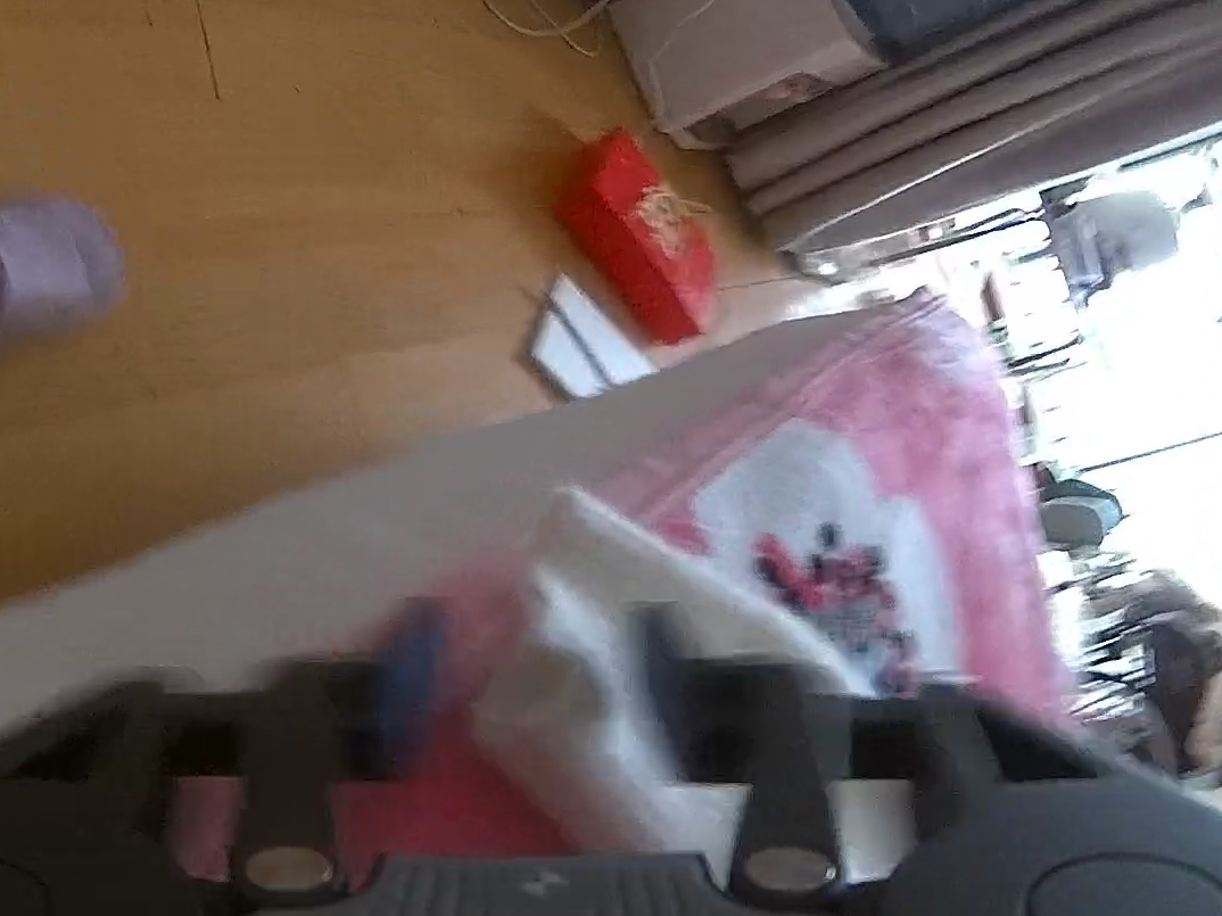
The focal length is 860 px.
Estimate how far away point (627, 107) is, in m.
1.218
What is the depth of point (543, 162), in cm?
103.4
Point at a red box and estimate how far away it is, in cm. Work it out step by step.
Position in the image: (643, 237)
Edge pixels: (585, 156), (710, 317)
Size in pixels = sqrt((710 - 585)**2 + (317 - 156)**2) = 204 px
Physical size ~ 26.8 cm
Depth = focal length * physical size / size in pixels = 860 * 26.8 / 204 = 113.0 cm
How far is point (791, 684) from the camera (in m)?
0.089
